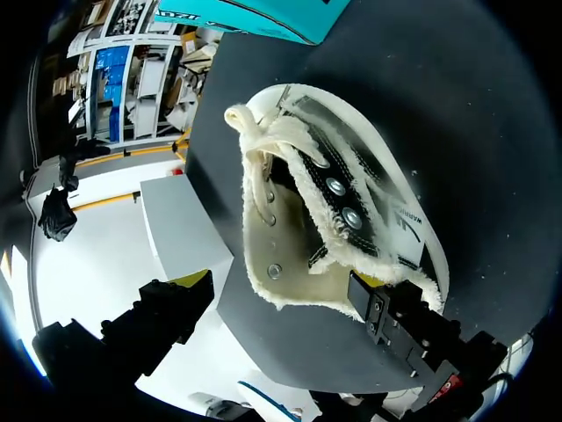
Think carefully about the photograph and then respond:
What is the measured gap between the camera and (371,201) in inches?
3.45

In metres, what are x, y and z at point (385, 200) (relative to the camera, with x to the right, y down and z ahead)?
(0.057, -0.004, 0.092)

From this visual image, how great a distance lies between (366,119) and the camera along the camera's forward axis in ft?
0.420

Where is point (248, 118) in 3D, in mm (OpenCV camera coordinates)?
(-23, -64, 119)

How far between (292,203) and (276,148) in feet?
0.183

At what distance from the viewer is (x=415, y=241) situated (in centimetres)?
8.4

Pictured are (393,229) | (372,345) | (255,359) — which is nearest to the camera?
(393,229)

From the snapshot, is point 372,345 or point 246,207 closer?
point 246,207

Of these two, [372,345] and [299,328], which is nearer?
[372,345]

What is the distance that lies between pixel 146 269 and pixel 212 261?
1.434 m

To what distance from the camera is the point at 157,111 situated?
1.455 meters

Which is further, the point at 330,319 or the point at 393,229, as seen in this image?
the point at 330,319

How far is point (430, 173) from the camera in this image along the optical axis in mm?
105

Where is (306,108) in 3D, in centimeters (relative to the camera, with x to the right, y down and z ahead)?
(1.8, -7.1, 11.7)

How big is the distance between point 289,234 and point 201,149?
0.330 m

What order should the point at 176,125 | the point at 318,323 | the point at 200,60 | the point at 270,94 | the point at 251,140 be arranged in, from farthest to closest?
the point at 176,125 → the point at 200,60 → the point at 318,323 → the point at 270,94 → the point at 251,140

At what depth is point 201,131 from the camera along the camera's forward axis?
0.353m

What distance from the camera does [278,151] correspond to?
0.325 ft

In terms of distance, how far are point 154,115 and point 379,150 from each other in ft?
7.207

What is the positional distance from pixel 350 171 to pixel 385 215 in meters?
0.030

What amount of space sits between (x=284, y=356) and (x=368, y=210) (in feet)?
1.341

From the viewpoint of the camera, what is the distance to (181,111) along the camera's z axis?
172.9 centimetres

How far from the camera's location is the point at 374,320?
6.7 cm
